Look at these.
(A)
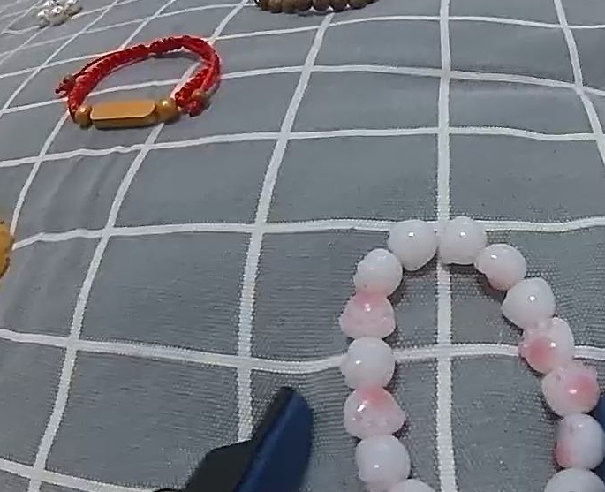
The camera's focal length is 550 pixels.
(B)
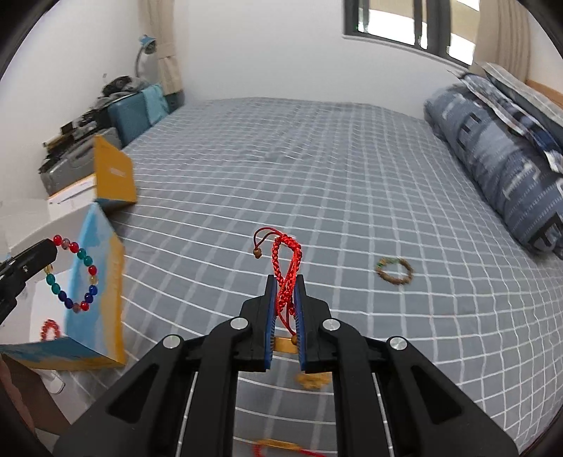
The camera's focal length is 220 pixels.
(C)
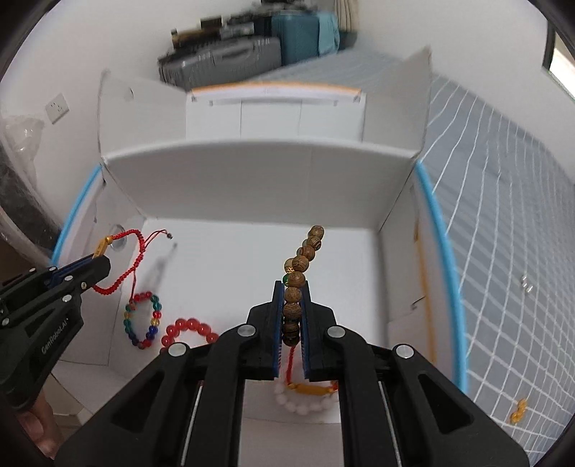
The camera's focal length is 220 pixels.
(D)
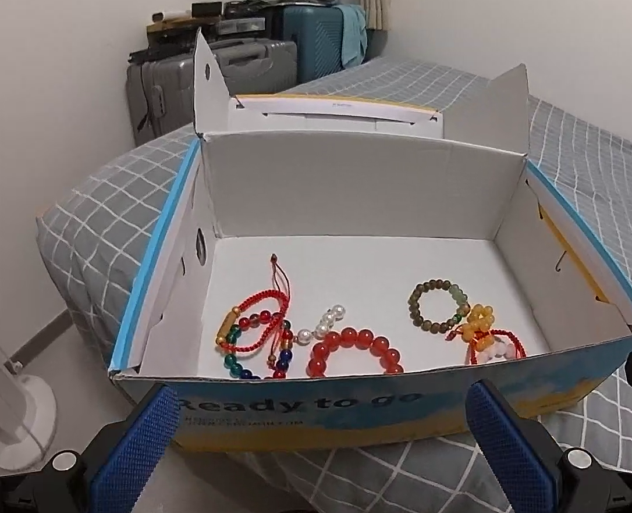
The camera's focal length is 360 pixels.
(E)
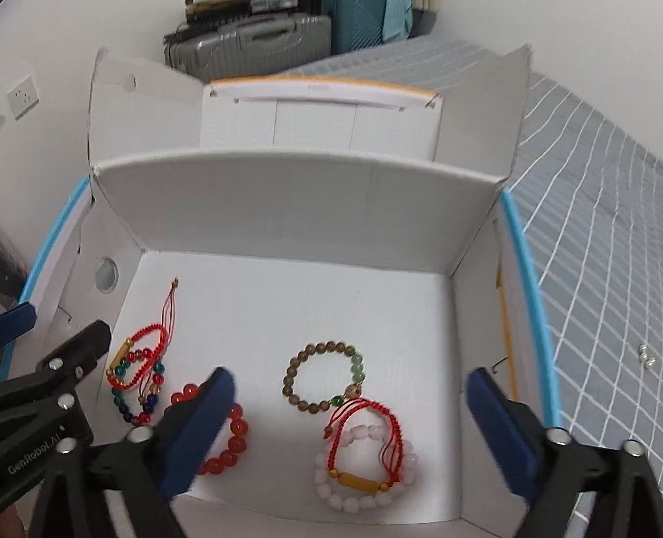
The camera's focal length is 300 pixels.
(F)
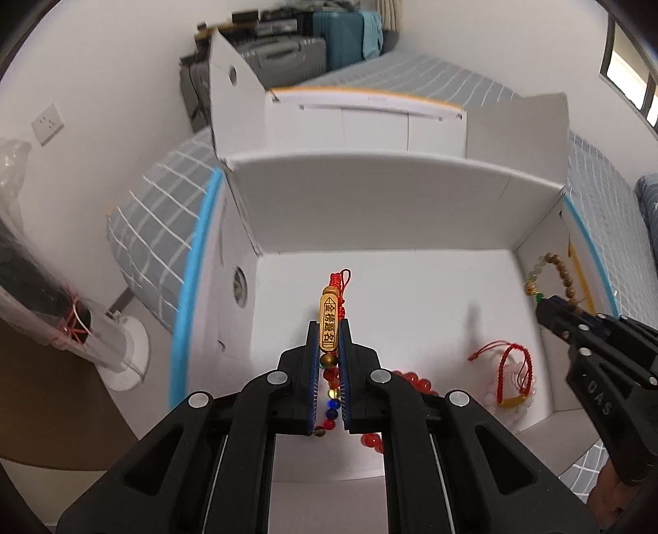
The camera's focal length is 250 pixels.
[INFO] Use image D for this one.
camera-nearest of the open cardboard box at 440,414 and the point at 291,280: the open cardboard box at 440,414
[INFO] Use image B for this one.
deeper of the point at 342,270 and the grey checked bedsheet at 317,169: the grey checked bedsheet at 317,169
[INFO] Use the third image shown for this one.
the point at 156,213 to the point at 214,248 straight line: 4.2 in
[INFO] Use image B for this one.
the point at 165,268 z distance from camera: 12.0 in
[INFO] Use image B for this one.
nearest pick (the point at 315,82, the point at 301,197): the point at 301,197
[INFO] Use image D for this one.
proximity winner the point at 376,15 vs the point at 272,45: the point at 272,45
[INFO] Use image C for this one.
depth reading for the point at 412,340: 5.7 in
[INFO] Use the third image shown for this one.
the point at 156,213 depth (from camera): 10.3 in
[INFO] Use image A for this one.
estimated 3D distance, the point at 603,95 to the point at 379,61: 3.2 in
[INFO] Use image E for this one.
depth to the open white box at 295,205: 8.8 in
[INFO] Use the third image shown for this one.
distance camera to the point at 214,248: 9.8 in
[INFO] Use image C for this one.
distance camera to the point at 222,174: 7.9 in
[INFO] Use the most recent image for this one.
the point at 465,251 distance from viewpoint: 10.5 in
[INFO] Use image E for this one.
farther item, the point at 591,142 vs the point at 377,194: the point at 591,142
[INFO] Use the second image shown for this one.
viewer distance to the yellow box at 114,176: 12.9 in
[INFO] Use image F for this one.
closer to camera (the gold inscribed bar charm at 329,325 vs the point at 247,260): the gold inscribed bar charm at 329,325
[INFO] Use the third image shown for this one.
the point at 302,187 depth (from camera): 8.3 in
